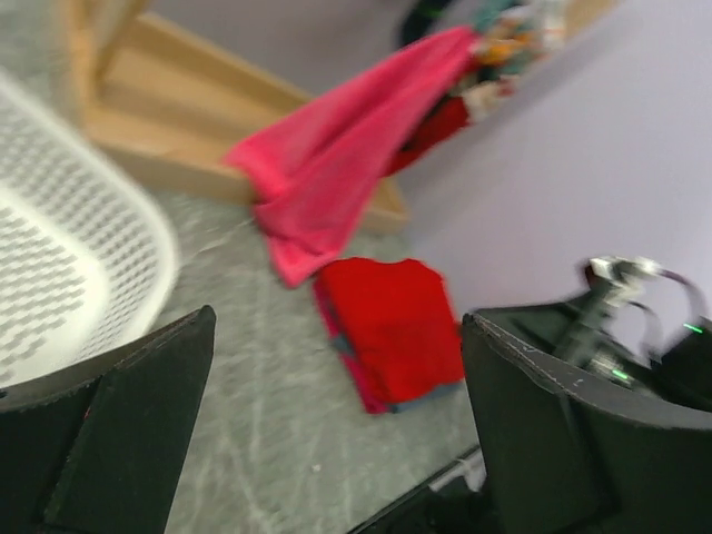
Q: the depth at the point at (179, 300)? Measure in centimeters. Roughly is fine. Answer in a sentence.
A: From the lens, the point at (179, 300) is about 45 centimeters away.
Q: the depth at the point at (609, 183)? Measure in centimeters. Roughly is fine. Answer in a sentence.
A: From the lens, the point at (609, 183) is about 71 centimeters away.
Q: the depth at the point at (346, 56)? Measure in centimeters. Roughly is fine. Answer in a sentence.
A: From the lens, the point at (346, 56) is about 80 centimeters away.
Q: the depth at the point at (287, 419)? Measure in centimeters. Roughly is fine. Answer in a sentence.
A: From the lens, the point at (287, 419) is about 48 centimeters away.
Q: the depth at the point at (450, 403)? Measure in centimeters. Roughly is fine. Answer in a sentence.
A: From the lens, the point at (450, 403) is about 74 centimeters away.
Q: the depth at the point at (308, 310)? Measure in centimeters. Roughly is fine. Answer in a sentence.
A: From the lens, the point at (308, 310) is about 59 centimeters away.
